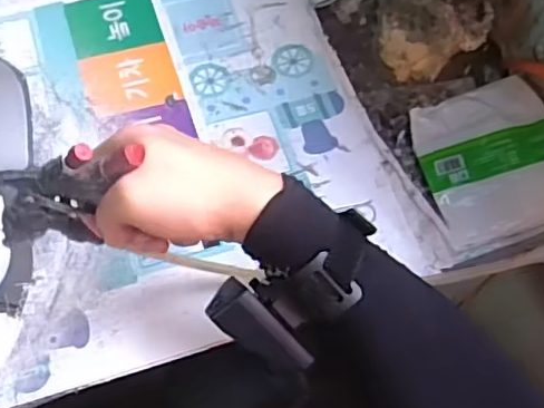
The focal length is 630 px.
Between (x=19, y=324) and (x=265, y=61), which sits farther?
(x=265, y=61)

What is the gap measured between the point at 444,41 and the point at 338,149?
127mm

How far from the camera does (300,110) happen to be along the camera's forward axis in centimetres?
59.5

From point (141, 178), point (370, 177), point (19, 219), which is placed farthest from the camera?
point (370, 177)

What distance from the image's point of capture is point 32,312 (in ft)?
1.593

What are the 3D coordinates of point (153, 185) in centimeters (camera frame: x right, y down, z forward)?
(-6.6, -1.0, 34.8)

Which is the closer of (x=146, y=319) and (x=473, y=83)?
(x=146, y=319)

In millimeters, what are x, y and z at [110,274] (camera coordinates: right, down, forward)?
(-131, 57, 506)

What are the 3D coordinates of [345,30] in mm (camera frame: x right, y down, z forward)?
(72, -173, 635)

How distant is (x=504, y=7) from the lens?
0.634m

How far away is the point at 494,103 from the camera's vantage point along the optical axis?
1.942 ft

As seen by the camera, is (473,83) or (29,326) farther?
(473,83)

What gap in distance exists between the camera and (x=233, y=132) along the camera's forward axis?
57.9 centimetres

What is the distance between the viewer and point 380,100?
1.975ft

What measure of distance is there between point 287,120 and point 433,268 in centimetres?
18.7

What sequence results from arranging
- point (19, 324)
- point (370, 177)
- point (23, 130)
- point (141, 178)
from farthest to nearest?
point (370, 177)
point (23, 130)
point (19, 324)
point (141, 178)

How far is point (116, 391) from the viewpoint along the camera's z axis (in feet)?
3.891

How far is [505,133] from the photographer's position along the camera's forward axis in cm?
56.9

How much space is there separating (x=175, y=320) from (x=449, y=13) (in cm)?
32.8

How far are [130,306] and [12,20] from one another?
325 mm

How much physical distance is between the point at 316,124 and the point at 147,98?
15.9 cm

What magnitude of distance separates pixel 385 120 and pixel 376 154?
38mm

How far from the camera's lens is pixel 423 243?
545mm
